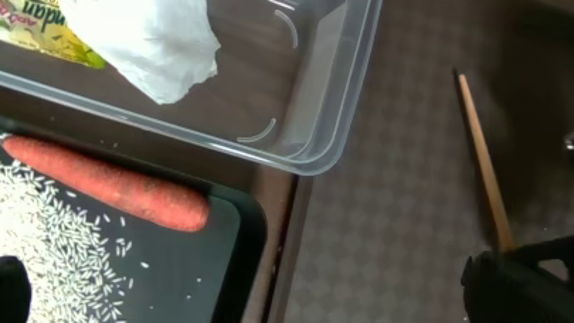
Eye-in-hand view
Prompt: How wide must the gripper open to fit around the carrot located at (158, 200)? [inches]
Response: roughly 0.9 in

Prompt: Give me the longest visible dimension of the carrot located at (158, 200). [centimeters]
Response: 13.0 cm.

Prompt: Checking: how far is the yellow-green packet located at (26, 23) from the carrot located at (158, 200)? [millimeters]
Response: Roughly 140 mm in a straight line.

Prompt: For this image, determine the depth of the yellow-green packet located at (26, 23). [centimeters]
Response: Depth: 29.0 cm.

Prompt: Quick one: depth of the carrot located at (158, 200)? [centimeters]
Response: That's 28.4 cm.

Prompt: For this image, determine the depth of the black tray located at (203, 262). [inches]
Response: The depth is 12.2 in.

